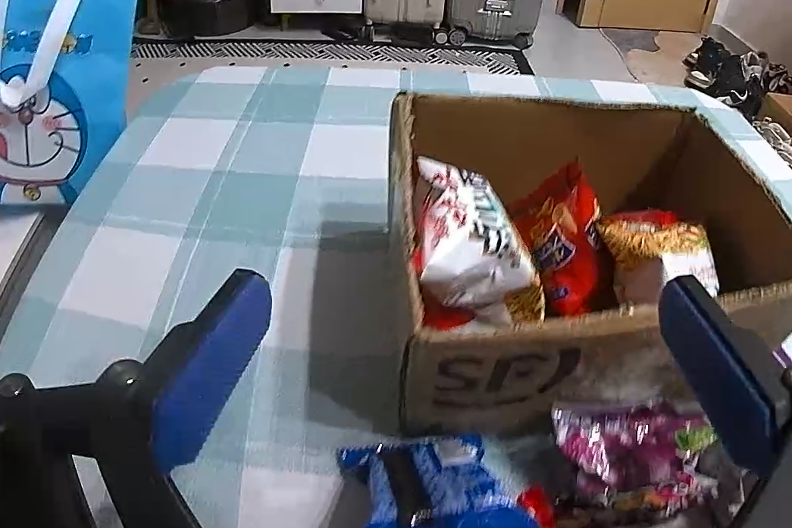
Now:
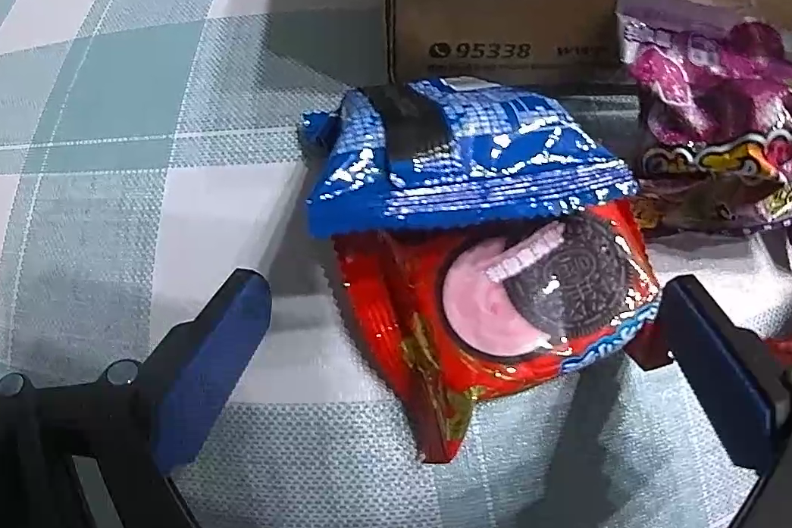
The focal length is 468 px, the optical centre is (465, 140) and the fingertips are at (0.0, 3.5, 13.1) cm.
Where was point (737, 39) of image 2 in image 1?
[641, 412]
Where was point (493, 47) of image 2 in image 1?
[471, 423]
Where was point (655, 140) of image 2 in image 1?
[582, 488]
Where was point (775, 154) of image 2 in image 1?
[664, 493]
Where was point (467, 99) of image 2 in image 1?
[446, 484]
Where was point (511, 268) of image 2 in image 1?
out of view
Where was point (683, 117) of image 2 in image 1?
[600, 478]
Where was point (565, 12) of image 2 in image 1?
[520, 409]
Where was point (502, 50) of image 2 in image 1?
[479, 423]
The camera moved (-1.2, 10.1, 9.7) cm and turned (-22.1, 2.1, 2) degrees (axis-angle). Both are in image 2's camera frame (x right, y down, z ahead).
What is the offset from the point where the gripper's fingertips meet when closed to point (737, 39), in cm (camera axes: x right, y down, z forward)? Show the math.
Same point in image 1: (641, 412)
Lens distortion: too large to triangulate
Estimated depth ~ 16.0 cm
Right of the camera ~ 10.8 cm
Down from the camera ~ -4.0 cm
From the fingertips = (right, down, depth) - fingertips = (10.8, -4.0, 16.0) - (0.0, 3.5, 13.1) = (10.8, -7.5, 2.9) cm
Between the fingers? no
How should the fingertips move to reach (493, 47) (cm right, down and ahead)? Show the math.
Same point in image 1: (471, 423)
Lens distortion: too large to triangulate
Estimated depth ~ 18.3 cm
Right of the camera = (x - centre x) * depth / focal length = (493 - 465) * 18.3 / 468 = 1.1 cm
Down from the camera = (y - centre y) * depth / focal length = (47 - 140) * 18.3 / 468 = -3.6 cm
From the fingertips = (right, down, depth) - fingertips = (1.1, -3.6, 18.3) - (0.0, 3.5, 13.1) = (1.1, -7.1, 5.2) cm
Between the fingers? no
